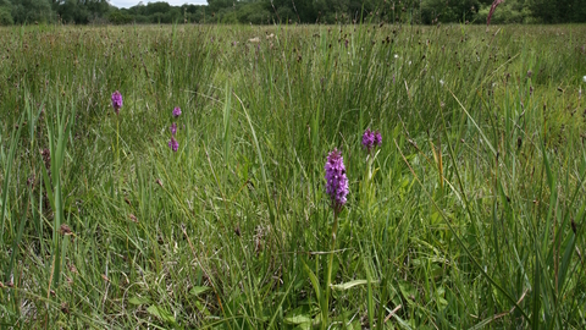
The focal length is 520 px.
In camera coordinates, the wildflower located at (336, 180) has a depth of 76.8 cm.
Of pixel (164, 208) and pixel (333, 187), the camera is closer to pixel (333, 187).
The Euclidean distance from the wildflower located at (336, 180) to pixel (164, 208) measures 49.0 cm.
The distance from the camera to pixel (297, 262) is 91.7 cm.
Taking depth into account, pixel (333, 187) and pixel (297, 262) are 20.5 cm apart.
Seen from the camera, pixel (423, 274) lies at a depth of 97.6 cm.
